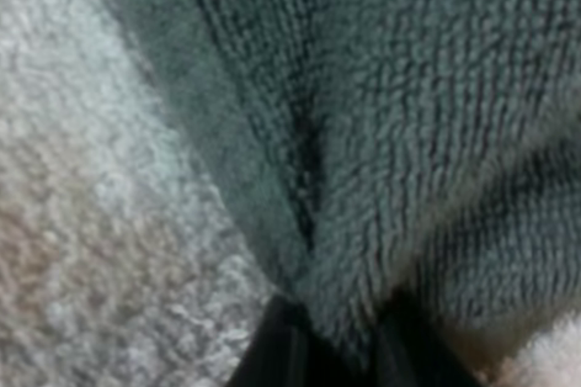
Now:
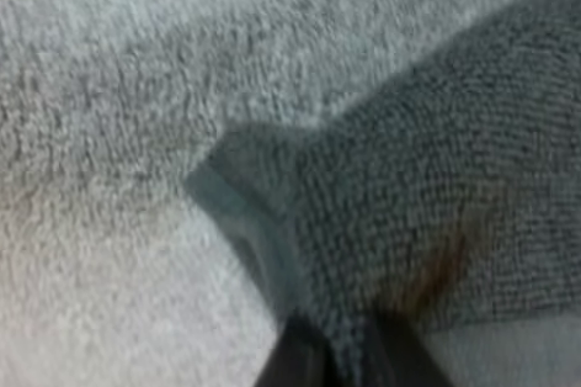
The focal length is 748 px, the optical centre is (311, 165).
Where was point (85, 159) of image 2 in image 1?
out of view
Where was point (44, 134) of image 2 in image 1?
out of view
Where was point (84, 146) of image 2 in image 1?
out of view
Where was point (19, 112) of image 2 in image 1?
out of view
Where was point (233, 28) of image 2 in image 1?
out of view
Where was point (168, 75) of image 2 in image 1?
out of view
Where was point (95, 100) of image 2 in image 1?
out of view
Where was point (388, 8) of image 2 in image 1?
out of view
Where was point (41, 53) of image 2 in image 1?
out of view
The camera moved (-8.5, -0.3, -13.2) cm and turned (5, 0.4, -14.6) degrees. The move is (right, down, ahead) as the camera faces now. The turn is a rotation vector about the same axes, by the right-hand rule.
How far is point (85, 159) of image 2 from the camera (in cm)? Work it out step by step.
In image 1: out of view, so can't triangulate
Estimated depth ≈ 18.6 cm
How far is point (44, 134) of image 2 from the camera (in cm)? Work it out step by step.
In image 1: out of view, so can't triangulate
Estimated depth ≈ 18.2 cm
